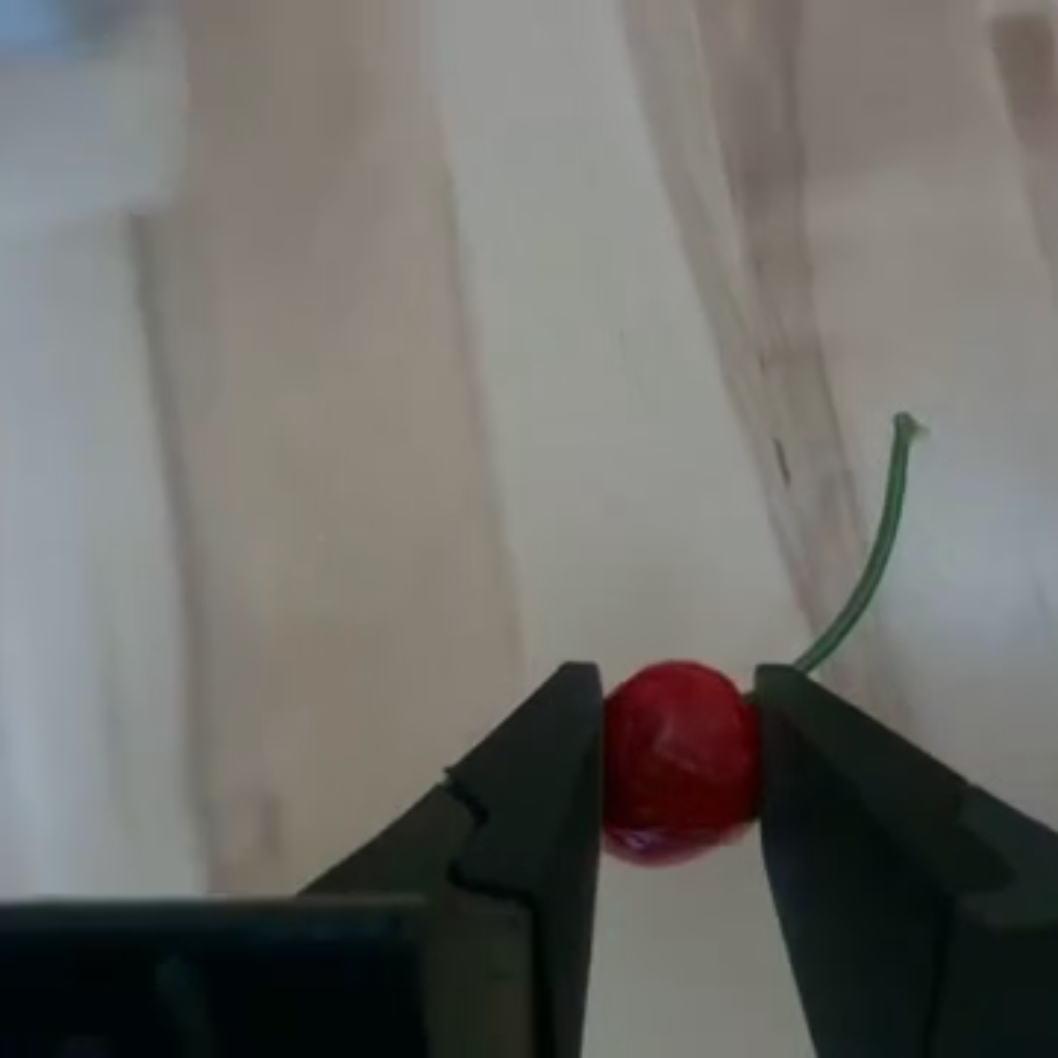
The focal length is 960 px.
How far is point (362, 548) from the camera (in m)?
0.154
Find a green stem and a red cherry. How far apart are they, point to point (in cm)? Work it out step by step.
Green stem: at (909, 427), depth ≈ 14.5 cm
Red cherry: at (680, 718), depth ≈ 10.4 cm
Difference in the image plane ≈ 5.4 cm
Depth difference = 14.5 - 10.4 = 4.1 cm
Straight-line distance = √(difference in the image plane² + depth difference²) = √(5.4² + 4.1²) = 6.8 cm
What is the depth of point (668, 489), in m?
0.149
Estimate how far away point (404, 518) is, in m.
0.154
